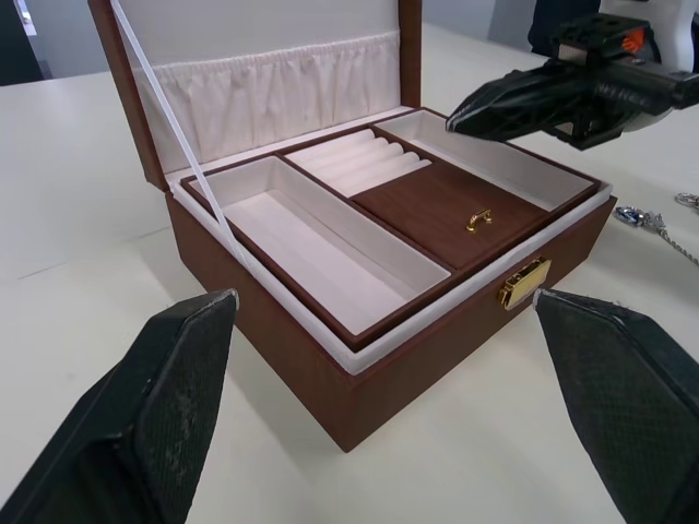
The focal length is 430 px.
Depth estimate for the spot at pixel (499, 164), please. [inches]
~13 inches
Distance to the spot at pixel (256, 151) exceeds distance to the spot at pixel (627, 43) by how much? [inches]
~4 inches
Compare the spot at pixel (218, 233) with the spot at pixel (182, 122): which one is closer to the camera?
the spot at pixel (218, 233)
